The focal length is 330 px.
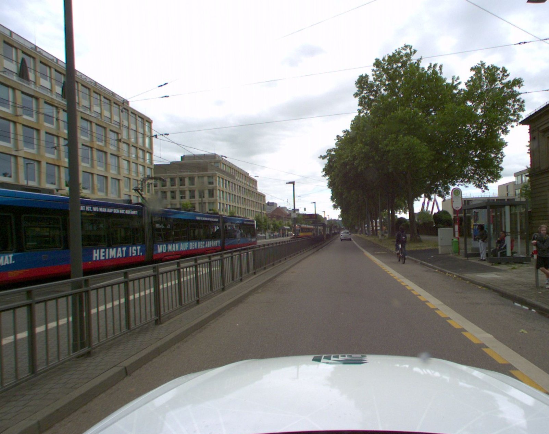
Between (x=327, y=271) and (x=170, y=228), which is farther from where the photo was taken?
(x=170, y=228)

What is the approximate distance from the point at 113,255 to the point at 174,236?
20.5 ft

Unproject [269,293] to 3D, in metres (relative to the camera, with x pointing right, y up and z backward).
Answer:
(-0.06, -1.95, -8.61)

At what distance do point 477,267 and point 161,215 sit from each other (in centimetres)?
1749

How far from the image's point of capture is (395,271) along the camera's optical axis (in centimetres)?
1232

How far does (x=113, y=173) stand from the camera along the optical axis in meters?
58.3

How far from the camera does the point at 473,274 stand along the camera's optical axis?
9.98m

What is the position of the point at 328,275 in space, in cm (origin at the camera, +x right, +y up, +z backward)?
(202, -209, -1177)

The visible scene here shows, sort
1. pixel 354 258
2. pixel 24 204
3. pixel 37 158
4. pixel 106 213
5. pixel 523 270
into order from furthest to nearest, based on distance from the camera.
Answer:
pixel 37 158 → pixel 354 258 → pixel 106 213 → pixel 24 204 → pixel 523 270

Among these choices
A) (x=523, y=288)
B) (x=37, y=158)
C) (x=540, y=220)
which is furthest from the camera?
(x=37, y=158)

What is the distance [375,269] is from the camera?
1323 centimetres

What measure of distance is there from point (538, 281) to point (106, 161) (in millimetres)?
59261

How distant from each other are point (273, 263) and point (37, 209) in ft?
28.2

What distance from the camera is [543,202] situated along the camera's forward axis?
21906 mm

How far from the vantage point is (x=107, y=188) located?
56.3m

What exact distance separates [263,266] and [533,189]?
23.8 m

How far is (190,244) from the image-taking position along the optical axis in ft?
80.8

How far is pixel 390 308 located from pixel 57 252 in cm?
1293

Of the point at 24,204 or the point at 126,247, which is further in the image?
the point at 126,247

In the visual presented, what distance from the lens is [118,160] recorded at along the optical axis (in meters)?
59.4

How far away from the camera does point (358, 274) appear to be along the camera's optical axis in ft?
38.9

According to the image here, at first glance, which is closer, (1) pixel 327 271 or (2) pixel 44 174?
(1) pixel 327 271

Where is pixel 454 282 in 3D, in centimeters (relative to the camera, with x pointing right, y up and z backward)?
(545, -194, -913)
